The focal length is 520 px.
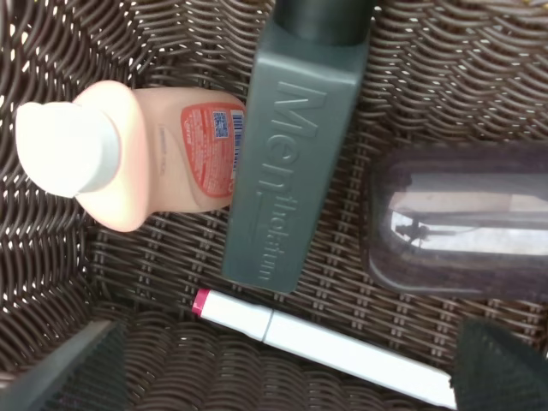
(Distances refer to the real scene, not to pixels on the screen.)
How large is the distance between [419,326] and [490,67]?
0.423 feet

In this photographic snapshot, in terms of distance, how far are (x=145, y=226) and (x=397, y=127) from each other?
13.5 centimetres

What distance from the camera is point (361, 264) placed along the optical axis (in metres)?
0.26

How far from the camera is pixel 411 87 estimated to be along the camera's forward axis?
241 millimetres

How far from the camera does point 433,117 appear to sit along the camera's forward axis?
0.26m

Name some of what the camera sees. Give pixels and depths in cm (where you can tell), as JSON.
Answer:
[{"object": "peach-pink bottle", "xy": [146, 163]}, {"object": "translucent cup", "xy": [462, 223]}, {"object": "dark pump bottle", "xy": [291, 171]}, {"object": "white pink-tipped marker", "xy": [325, 347], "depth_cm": 25.0}]

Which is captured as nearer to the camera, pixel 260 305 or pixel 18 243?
pixel 18 243

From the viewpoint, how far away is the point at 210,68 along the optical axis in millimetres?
260

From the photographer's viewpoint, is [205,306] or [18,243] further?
[205,306]

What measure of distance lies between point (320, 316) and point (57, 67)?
0.548 feet

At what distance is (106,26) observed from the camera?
236mm

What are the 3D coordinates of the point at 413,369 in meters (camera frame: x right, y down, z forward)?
(0.067, 0.079, 0.251)

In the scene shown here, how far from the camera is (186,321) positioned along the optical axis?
0.856ft

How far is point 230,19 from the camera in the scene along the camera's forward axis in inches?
9.20

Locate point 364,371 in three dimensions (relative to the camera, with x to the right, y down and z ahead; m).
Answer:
(0.043, 0.080, 0.250)

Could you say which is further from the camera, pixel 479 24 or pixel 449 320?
pixel 449 320

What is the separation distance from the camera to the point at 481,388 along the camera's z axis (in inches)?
4.09

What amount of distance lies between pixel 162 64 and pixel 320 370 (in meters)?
0.17
